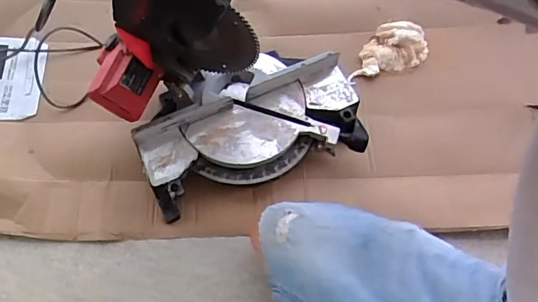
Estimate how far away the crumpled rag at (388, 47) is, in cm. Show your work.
Edges: (349, 79), (422, 29)
Actual span ≈ 19.7 cm
Span in the image = √((422 − 349)² + (79 − 29)²) = 88 px
Focal length ≈ 470 px
Depth = focal length × actual span ÷ span in the image = 470 × 19.7 ÷ 88 = 105.2 cm
